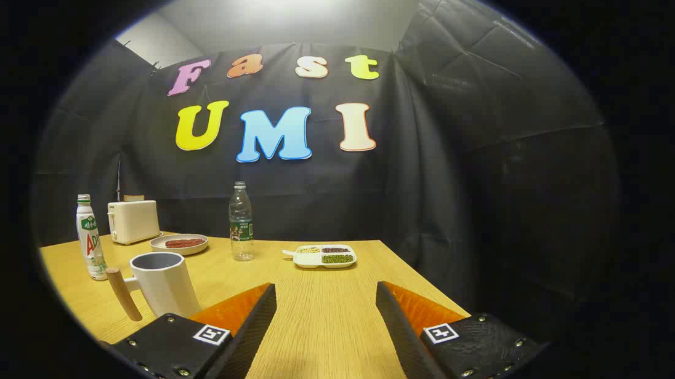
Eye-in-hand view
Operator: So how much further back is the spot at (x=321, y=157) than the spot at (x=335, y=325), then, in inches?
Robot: 23.9 inches, approximately.
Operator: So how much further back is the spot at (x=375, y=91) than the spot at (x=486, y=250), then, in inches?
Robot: 14.2 inches, approximately.
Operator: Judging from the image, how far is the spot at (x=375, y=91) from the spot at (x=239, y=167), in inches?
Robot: Best guess: 29.5 inches.
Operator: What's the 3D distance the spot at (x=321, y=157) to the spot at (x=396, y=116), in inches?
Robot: That's roughly 15.9 inches.
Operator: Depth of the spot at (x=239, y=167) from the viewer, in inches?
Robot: Its depth is about 30.6 inches.
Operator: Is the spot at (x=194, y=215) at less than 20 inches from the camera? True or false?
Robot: False
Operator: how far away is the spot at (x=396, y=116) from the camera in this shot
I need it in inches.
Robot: 32.8 inches from the camera.
